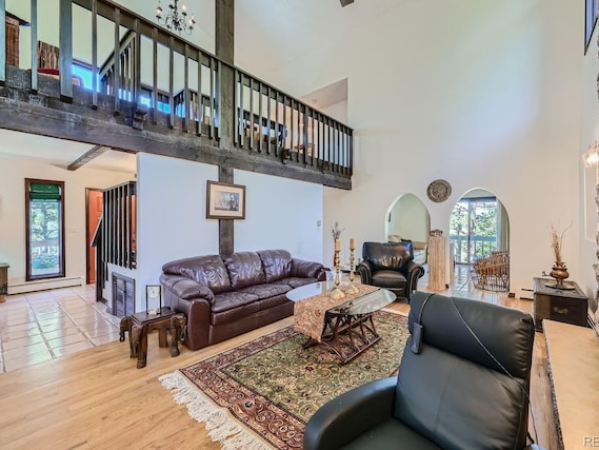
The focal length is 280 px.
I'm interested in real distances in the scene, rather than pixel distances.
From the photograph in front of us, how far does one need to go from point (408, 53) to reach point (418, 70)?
45 cm

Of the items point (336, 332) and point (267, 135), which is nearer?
point (336, 332)

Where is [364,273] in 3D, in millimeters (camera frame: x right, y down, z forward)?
(1078, 790, 4511)

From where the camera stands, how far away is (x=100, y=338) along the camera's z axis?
341 cm

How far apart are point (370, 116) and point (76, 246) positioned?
701 centimetres

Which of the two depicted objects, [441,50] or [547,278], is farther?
[441,50]

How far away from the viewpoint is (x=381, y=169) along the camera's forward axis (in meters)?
6.32

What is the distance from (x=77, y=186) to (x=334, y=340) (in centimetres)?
630

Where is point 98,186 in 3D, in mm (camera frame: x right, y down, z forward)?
(-4388, -855, 6391)

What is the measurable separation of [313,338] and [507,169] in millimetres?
4619

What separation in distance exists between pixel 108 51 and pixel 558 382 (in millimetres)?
8514

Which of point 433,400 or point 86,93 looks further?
point 86,93

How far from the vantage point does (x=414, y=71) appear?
5.77m

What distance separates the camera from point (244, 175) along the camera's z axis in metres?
4.64

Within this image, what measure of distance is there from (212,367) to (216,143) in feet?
9.36

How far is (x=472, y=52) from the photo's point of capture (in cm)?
511

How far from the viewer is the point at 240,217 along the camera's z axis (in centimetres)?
458

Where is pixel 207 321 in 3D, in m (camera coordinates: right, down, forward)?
(-0.97, 1.04, 3.06)

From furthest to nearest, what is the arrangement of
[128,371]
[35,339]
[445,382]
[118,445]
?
[35,339] > [128,371] > [118,445] > [445,382]

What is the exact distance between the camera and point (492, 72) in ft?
16.2

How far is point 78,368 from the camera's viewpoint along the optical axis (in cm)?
273

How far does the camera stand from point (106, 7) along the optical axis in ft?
9.41

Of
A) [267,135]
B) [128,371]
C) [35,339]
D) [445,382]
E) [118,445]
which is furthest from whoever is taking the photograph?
[267,135]
